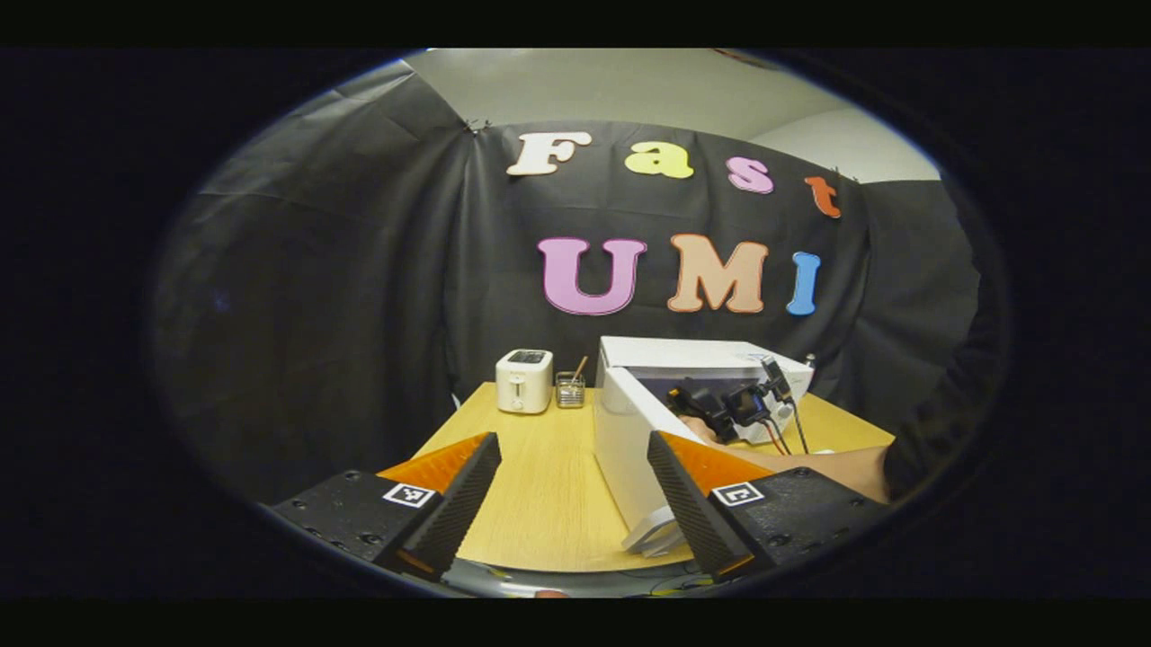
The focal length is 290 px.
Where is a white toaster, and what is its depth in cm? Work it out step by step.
Location: (525, 380)
Endpoints: (495, 381), (552, 381)
Span in the image = 552 - 495 = 57 px
Physical span: about 13.4 cm
Distance from the camera = focal length * physical span / span in the image = 290 * 13.4 / 57 = 68.2 cm
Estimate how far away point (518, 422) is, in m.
0.63
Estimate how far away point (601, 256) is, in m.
0.79
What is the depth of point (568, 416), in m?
0.69
